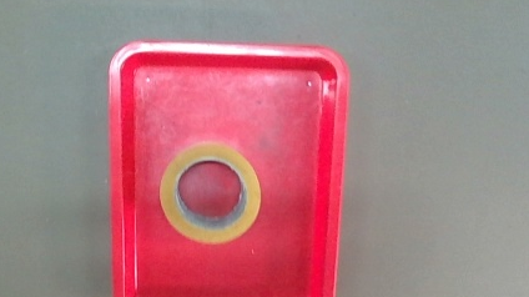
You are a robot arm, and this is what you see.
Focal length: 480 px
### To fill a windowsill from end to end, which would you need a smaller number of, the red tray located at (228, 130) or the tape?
The red tray

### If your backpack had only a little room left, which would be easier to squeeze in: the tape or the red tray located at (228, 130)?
The tape

